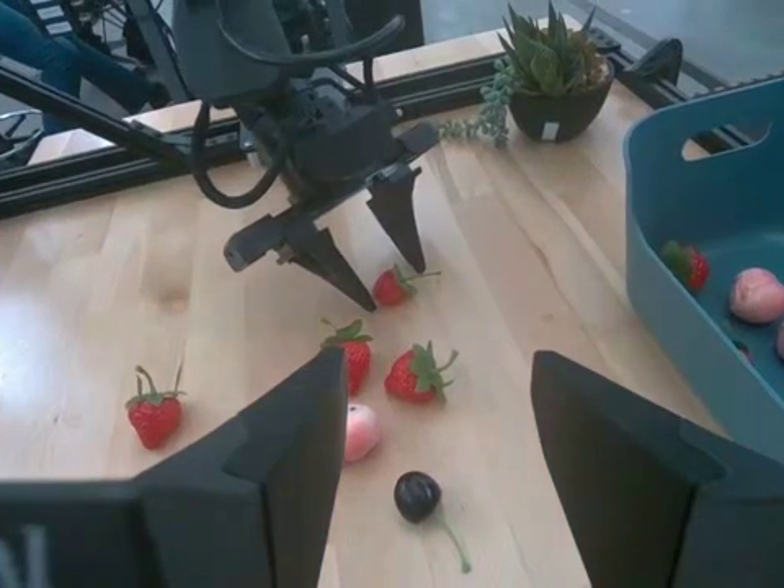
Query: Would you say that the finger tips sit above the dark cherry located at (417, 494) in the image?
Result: Yes.
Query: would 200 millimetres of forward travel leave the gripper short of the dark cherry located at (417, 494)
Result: No
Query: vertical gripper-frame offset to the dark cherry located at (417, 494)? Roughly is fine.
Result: Nudge it 145 millimetres down.
